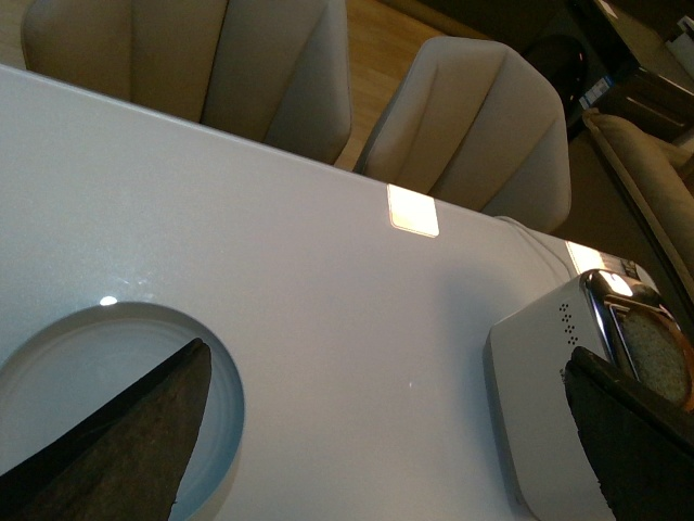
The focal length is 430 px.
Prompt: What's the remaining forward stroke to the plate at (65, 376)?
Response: Still 19.6 cm.

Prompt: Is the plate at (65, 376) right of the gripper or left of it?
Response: Left!

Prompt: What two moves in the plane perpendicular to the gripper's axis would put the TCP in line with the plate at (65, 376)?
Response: It's 25.1 cm to the left and 19.8 cm down.

